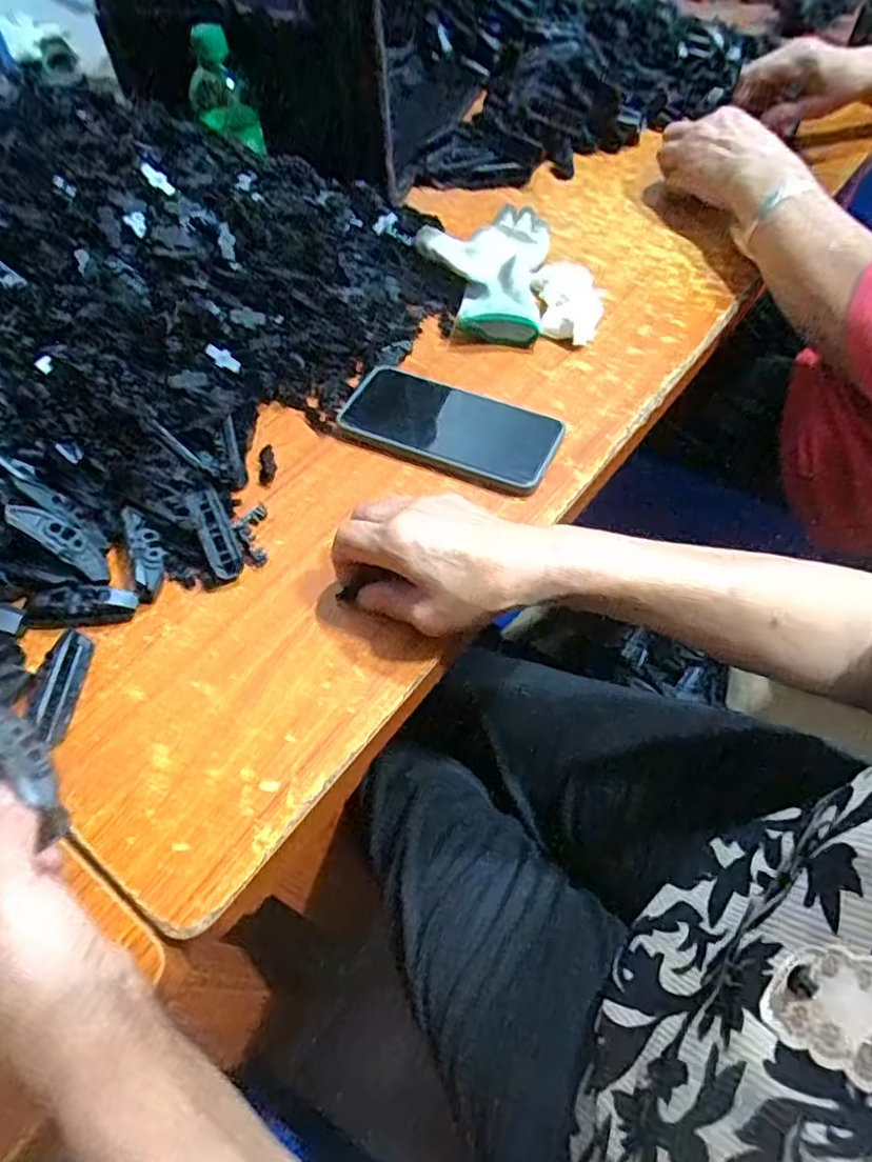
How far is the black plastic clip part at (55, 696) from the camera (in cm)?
38.5
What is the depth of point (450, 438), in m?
0.490
